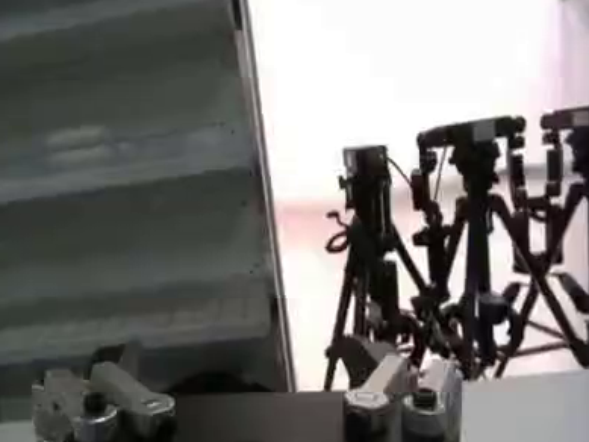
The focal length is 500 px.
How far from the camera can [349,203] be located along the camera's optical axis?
1217mm

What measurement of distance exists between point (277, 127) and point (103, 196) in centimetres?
55.2

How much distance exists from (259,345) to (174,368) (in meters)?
0.26

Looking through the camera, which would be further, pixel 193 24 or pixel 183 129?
pixel 183 129

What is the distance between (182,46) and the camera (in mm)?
1377

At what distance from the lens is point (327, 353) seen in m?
1.47

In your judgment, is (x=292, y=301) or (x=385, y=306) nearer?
(x=385, y=306)

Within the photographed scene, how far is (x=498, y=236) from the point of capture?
137.6cm

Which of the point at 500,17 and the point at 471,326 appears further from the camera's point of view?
the point at 500,17

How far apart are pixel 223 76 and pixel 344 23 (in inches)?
16.29

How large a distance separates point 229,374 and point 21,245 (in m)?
0.73

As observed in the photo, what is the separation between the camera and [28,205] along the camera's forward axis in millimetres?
1369

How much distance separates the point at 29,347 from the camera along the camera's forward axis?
105.9 centimetres

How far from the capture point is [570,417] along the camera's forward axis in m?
0.51

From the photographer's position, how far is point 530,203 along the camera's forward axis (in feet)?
4.45

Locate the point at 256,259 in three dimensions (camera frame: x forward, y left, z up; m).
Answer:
(1.420, 0.110, -0.110)

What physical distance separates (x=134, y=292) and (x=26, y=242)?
0.36 m

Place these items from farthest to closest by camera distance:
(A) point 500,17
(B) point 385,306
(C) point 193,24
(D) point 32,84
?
(A) point 500,17 > (D) point 32,84 > (C) point 193,24 > (B) point 385,306

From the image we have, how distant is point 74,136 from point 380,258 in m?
0.92

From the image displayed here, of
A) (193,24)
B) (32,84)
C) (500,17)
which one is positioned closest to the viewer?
(193,24)

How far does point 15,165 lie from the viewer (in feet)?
4.55

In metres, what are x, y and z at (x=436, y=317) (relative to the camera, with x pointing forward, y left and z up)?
(1.239, -0.336, -0.231)

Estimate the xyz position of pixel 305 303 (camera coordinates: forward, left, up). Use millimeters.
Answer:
(1509, -28, -247)
